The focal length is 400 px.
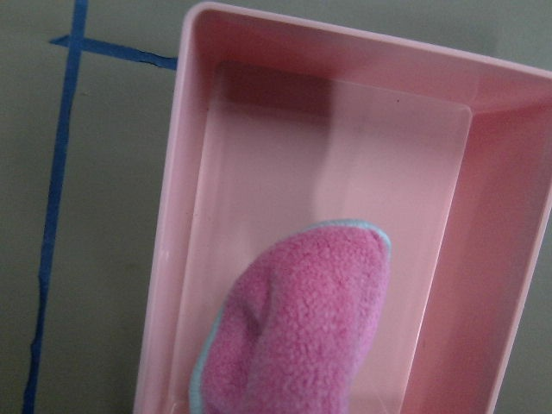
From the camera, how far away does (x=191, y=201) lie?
318mm

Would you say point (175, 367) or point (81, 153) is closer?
point (81, 153)

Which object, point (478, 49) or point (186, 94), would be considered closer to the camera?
point (186, 94)

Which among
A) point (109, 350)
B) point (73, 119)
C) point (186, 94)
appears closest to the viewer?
point (186, 94)

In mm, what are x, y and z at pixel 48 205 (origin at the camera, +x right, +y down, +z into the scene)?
(-187, 0, 327)

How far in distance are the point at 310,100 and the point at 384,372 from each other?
0.850 ft

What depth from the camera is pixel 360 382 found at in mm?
375

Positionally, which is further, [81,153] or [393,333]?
[393,333]

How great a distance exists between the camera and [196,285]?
1.131 ft

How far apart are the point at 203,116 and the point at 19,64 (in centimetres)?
14.9

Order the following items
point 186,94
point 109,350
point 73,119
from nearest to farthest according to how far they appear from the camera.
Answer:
1. point 186,94
2. point 73,119
3. point 109,350

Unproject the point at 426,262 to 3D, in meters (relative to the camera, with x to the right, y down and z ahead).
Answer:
(0.135, 0.052, 0.362)

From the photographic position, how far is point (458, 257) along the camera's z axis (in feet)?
1.11

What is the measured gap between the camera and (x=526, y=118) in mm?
284

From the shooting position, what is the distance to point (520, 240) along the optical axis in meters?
0.27

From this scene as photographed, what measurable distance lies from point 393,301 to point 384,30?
0.770ft

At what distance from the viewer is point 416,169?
345 mm

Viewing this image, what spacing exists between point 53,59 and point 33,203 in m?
0.12

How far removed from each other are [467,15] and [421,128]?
0.323ft

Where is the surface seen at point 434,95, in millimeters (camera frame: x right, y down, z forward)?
(129, -91, 328)

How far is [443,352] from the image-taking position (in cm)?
33.8

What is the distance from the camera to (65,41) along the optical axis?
0.31 metres

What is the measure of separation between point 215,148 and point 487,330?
0.819 feet
